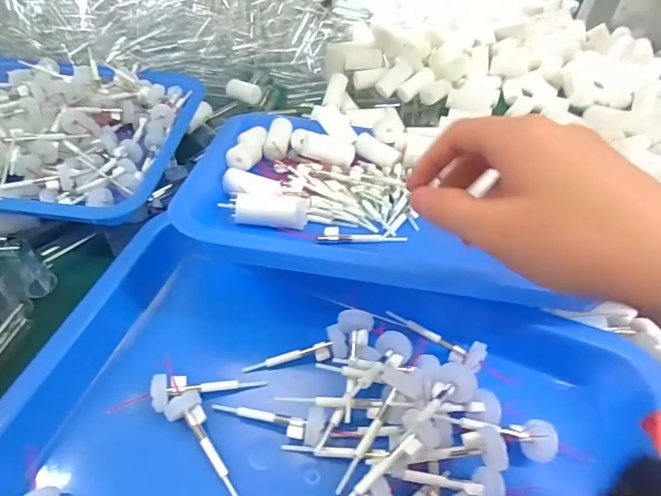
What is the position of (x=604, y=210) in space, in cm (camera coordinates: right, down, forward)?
(9.0, -1.2, 16.0)

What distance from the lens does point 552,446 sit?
247 millimetres

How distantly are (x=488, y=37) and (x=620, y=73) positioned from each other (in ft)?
0.513

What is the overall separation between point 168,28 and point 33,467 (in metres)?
0.531

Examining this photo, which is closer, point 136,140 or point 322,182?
point 322,182

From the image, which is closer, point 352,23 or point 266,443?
point 266,443

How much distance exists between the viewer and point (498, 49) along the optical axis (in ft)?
1.962

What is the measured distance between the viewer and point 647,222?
0.499ft

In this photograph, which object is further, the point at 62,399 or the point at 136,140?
the point at 136,140

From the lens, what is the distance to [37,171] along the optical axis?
1.155ft

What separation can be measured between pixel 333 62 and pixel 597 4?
36.9 cm

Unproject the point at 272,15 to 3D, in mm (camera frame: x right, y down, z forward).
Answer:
(-74, -288, 563)

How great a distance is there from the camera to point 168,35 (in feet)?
1.882

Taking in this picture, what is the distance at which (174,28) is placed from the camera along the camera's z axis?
0.579 metres

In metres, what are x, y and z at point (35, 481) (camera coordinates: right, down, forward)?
(-0.156, 0.123, 0.229)

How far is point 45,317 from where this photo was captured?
0.312 metres

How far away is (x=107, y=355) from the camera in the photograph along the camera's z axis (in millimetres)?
277

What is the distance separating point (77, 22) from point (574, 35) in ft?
2.026

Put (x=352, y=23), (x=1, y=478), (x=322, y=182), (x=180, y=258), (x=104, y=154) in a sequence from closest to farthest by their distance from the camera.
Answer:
1. (x=1, y=478)
2. (x=180, y=258)
3. (x=322, y=182)
4. (x=104, y=154)
5. (x=352, y=23)

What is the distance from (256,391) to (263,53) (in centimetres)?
44.1

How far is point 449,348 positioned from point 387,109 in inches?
11.56

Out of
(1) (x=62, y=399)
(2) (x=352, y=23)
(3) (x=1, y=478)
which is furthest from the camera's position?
(2) (x=352, y=23)

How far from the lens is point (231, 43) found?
1.854 feet
